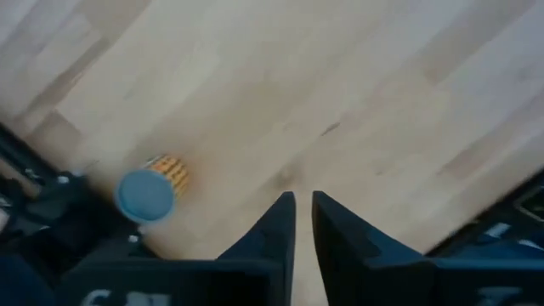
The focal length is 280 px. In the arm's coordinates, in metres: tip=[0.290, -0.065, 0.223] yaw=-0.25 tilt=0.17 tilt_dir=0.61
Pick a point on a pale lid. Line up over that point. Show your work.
Pale lid: at (146, 195)
Where the gripper would land: (261, 130)
Gap right in the image ≈ -0.129 m
Gap up in the image ≈ -0.061 m
Image right, in the arm's axes = (cos(yaw), sin(yaw)) = (cos(-0.25), sin(-0.25)) = (0.969, -0.247)
Image up, in the arm's axes = (-sin(yaw), cos(yaw)) = (0.247, 0.969)
Move = gap right × image right + gap up × image up = -0.129 × (0.969, -0.247) + (-0.061) × (0.247, 0.969) = (-0.140, -0.027) m
New position = tip + move = (0.290, -0.065) + (-0.140, -0.027) = (0.150, -0.092) m
Distance to move = √((-0.140)² + (-0.027)²) = 0.143 m
Lined up already (within 0.02 m)? 0.143 ≥ 0.02, so no
